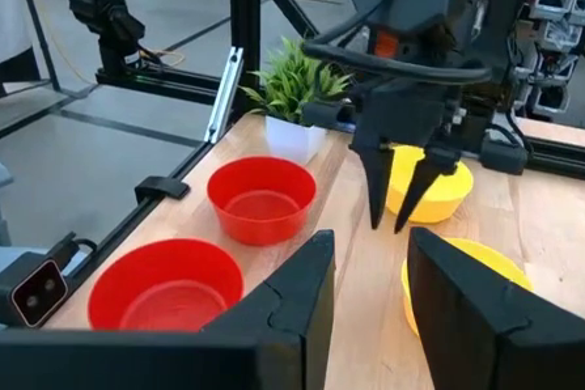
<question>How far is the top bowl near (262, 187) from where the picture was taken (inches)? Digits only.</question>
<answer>20.6</answer>
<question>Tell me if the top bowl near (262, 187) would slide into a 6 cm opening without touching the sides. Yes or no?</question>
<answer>no</answer>
